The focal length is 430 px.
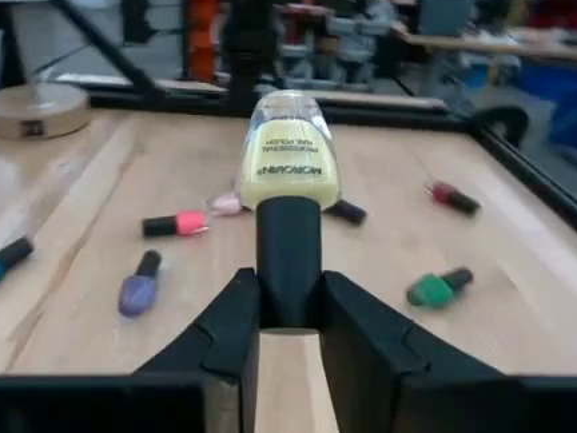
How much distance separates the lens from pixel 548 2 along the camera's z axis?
3.795 m

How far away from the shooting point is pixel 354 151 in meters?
0.613

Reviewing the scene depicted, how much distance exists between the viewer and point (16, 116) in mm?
514

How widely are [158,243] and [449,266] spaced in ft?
0.858

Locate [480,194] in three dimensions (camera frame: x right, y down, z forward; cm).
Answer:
(22.5, -2.6, 53.7)

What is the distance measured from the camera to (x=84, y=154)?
0.513 m

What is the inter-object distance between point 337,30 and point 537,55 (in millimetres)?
968

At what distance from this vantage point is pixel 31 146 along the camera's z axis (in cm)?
51.8

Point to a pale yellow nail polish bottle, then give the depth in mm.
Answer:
(287,165), 108 mm

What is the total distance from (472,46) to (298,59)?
32.97 inches

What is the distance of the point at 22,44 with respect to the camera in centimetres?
53.4

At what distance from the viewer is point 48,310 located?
294 mm

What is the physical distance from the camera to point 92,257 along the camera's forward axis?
35.0cm

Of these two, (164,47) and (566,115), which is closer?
(164,47)

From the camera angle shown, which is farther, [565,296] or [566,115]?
[566,115]

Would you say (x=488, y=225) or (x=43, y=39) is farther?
(x=43, y=39)

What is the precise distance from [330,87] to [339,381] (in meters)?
2.315

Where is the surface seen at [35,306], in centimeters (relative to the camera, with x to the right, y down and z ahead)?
(-18.5, 6.6, 29.6)
